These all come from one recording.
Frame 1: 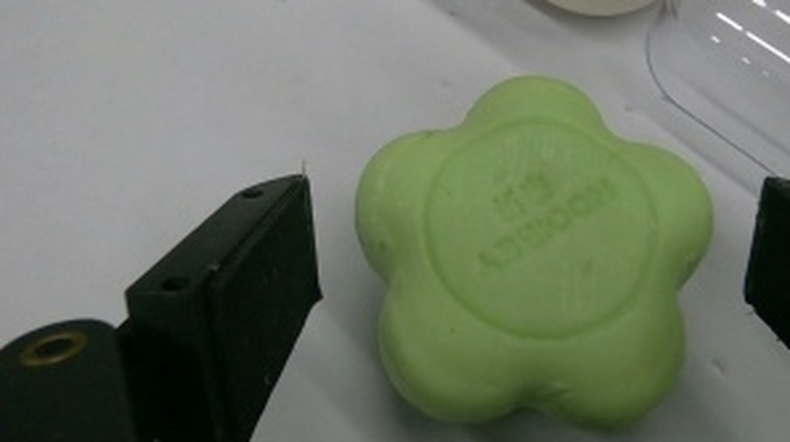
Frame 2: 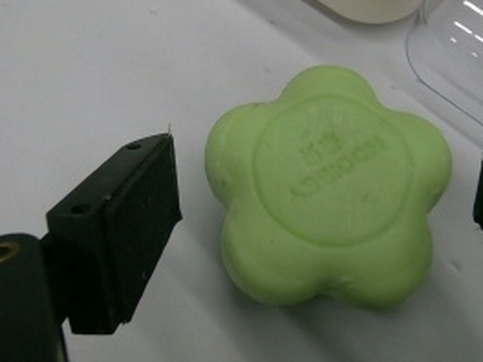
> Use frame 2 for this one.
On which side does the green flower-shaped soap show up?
right
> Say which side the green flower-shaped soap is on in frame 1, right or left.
right
